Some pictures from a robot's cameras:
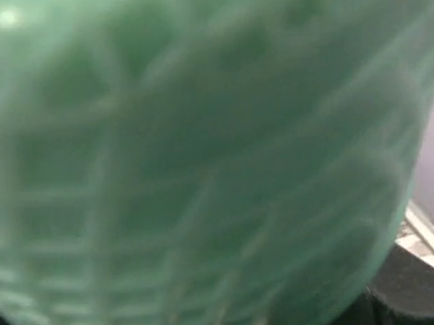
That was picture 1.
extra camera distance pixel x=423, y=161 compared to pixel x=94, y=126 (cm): 46
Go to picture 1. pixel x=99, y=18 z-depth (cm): 4
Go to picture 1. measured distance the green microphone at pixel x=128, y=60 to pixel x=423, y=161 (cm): 50
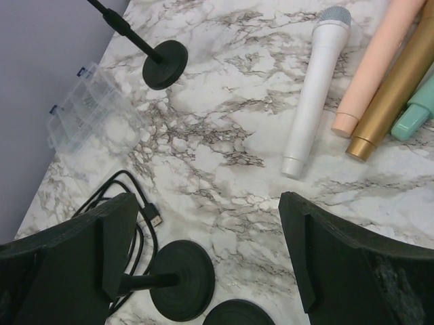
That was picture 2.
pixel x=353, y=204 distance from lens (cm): 31
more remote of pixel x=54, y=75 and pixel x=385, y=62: pixel x=54, y=75
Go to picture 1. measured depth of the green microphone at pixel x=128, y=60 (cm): 4
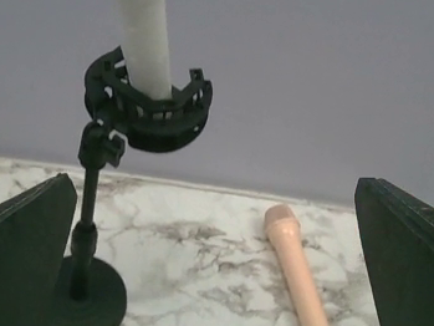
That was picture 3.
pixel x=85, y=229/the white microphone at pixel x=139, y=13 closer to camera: white microphone at pixel x=139, y=13
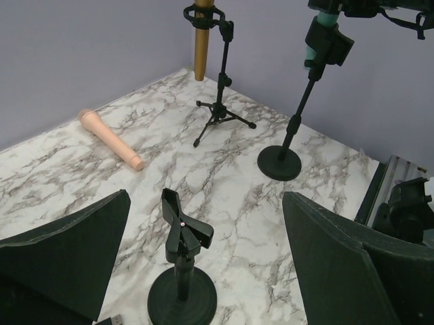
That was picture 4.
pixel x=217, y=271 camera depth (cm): 47
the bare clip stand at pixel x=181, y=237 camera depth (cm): 26
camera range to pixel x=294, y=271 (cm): 48
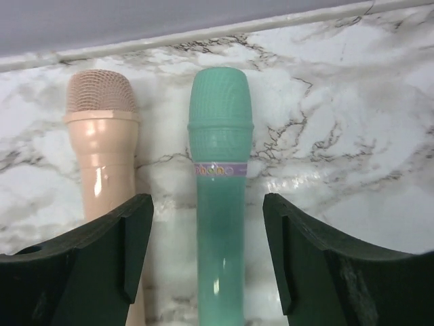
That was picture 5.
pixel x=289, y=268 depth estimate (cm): 10
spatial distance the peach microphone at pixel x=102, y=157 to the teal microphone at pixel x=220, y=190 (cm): 8
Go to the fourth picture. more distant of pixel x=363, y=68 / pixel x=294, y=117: pixel x=363, y=68
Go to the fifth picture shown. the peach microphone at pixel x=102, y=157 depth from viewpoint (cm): 17
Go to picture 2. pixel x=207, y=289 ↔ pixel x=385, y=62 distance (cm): 36
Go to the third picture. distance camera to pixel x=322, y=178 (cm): 74
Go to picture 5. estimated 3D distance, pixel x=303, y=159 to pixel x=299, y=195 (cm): 3
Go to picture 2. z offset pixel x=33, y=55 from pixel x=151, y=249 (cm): 18
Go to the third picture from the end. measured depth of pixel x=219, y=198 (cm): 73
